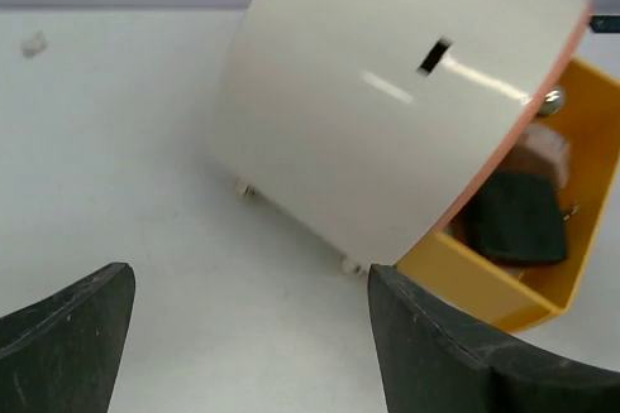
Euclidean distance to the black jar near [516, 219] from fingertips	258 mm
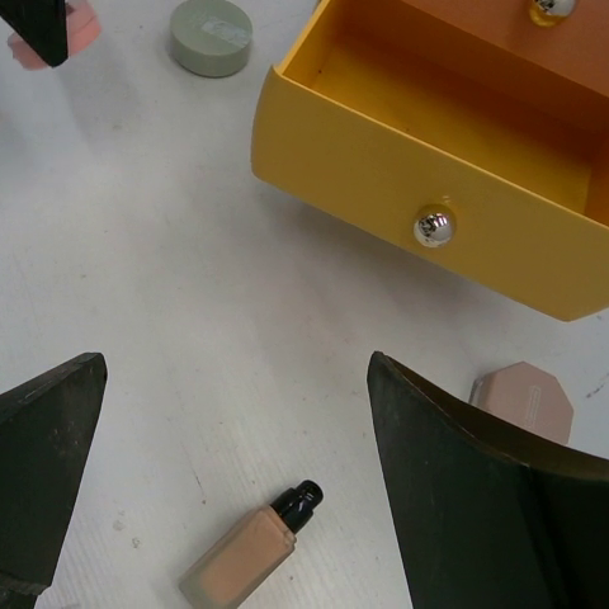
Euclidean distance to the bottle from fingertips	184 mm
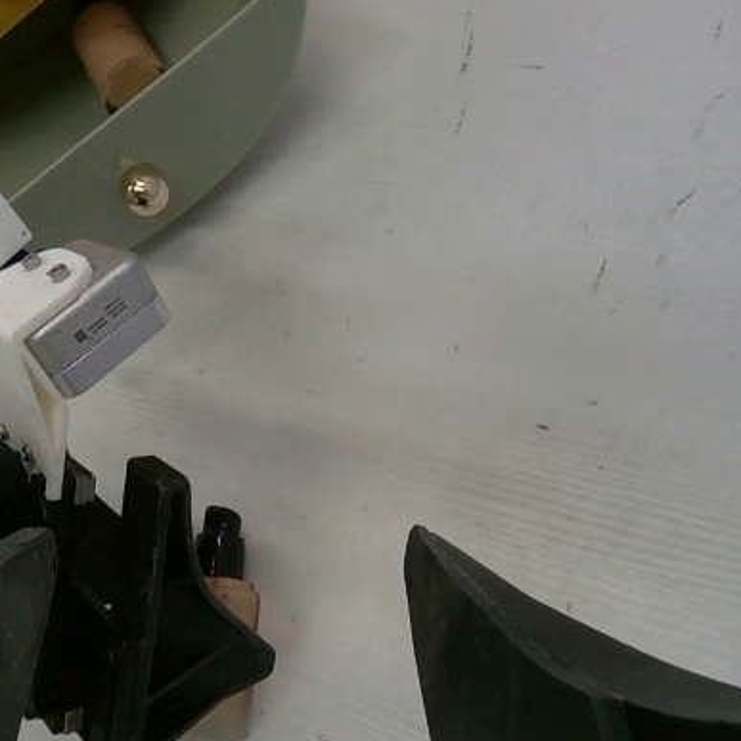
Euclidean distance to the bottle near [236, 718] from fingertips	192 mm
